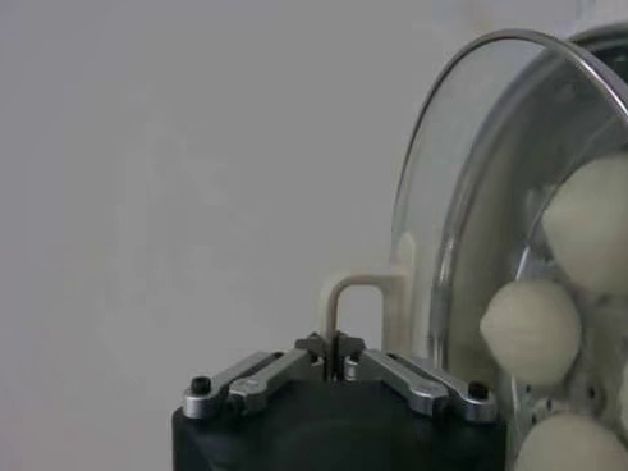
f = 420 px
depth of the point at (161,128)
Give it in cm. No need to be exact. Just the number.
55

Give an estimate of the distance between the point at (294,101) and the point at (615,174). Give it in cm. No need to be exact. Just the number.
41

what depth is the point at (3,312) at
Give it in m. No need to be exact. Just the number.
0.54

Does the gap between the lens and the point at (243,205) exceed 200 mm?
yes

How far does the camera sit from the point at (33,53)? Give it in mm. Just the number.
540

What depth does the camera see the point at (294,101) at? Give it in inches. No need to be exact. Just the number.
22

